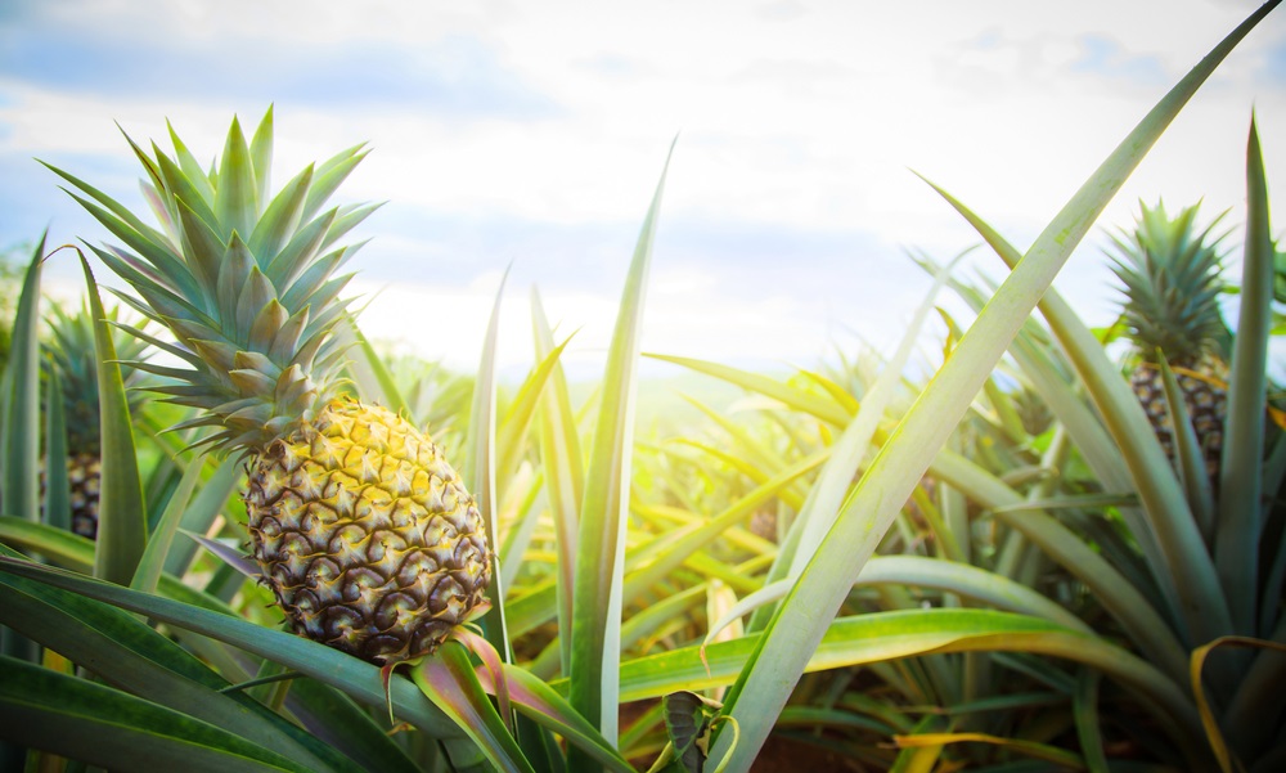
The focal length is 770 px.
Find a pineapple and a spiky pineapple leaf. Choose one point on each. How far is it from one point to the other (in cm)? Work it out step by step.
Pineapple: at (289, 398), depth: about 42.4 cm
Spiky pineapple leaf: at (1249, 414), depth: about 60.3 cm
Gap in the image plane: about 66.5 cm
Depth gap = 60.3 - 42.4 = 17.9 cm
Distance = sqrt(gap in the image plane^2 + depth gap^2) = sqrt(66.5^2 + 17.9^2) = 68.9 cm
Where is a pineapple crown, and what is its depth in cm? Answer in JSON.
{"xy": [235, 282], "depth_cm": 42.1}
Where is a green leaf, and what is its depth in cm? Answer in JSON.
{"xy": [610, 509], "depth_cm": 49.6}
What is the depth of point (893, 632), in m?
0.497
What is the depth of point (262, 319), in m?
0.416
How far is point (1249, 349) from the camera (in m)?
0.589
